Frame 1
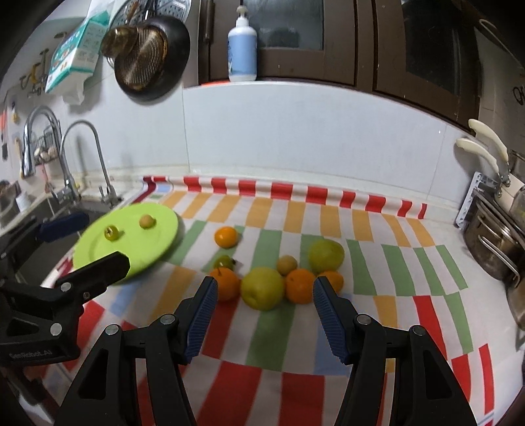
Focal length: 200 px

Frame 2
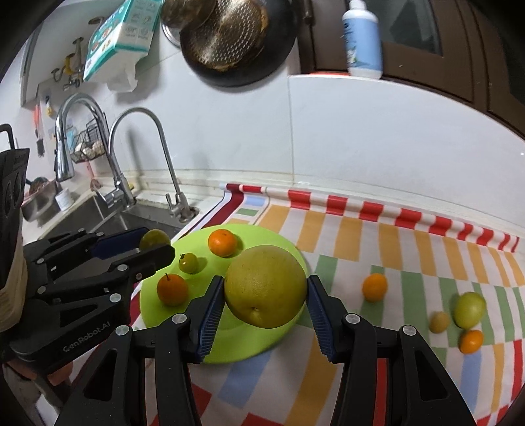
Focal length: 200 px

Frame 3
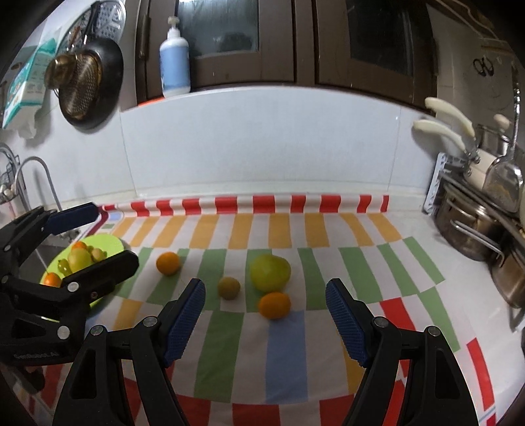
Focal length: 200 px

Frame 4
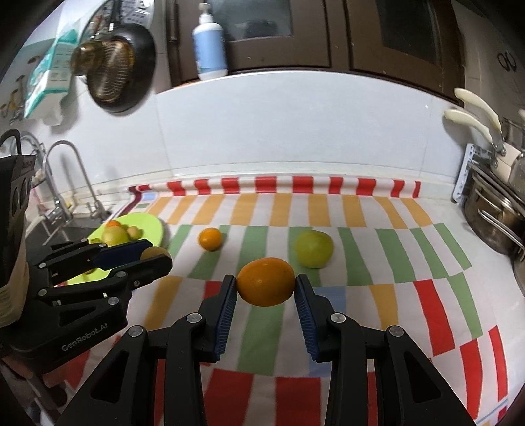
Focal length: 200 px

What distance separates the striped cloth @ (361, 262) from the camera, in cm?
Approximately 25.6 cm
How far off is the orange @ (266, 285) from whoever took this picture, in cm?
Approximately 10.8 cm
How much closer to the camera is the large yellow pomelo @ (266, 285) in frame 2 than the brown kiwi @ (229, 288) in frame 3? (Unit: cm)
13.5 cm
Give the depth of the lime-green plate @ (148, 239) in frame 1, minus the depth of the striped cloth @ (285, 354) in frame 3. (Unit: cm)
13.1 cm
